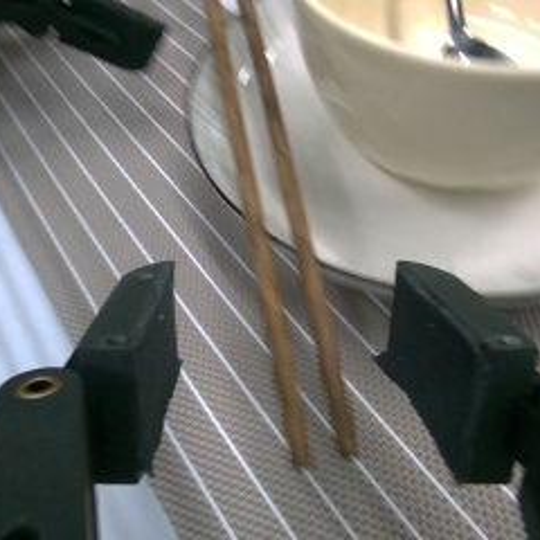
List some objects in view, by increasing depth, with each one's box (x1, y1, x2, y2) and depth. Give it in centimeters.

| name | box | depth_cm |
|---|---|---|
| brown wooden chopstick | [207, 0, 310, 468] | 14.8 |
| metal spoon | [443, 0, 513, 65] | 16.6 |
| brown wooden chopstick | [238, 0, 358, 457] | 19.3 |

